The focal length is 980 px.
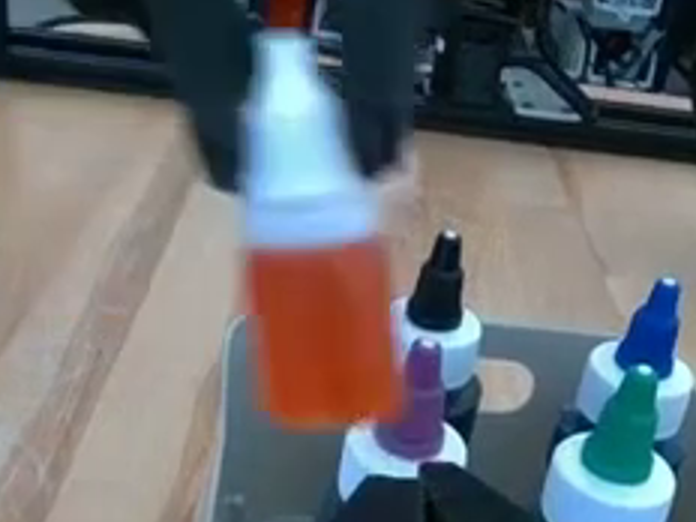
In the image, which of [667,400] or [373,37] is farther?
[667,400]

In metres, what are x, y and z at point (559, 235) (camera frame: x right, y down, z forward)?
(0.123, -0.014, 0.575)

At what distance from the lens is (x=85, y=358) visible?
402 mm

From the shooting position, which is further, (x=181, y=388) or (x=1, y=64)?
(x=1, y=64)

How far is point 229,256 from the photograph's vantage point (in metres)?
0.501

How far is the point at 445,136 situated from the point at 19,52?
1.023 ft

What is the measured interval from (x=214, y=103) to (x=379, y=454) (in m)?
0.113

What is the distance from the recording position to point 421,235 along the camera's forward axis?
0.552 m

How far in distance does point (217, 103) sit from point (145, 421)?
10.59 inches

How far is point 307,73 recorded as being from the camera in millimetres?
120

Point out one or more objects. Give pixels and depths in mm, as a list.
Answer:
- small orange food coloring bottle (316, 289): 119 mm

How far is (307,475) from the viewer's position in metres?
0.322

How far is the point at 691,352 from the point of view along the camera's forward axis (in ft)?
1.541

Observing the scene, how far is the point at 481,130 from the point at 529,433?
434mm

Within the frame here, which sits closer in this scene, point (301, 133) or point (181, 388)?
point (301, 133)

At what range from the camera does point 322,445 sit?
31.8 centimetres

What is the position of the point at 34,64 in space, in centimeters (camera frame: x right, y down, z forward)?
(-22.6, -14.0, 70.4)

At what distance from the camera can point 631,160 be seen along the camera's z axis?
71.2 cm
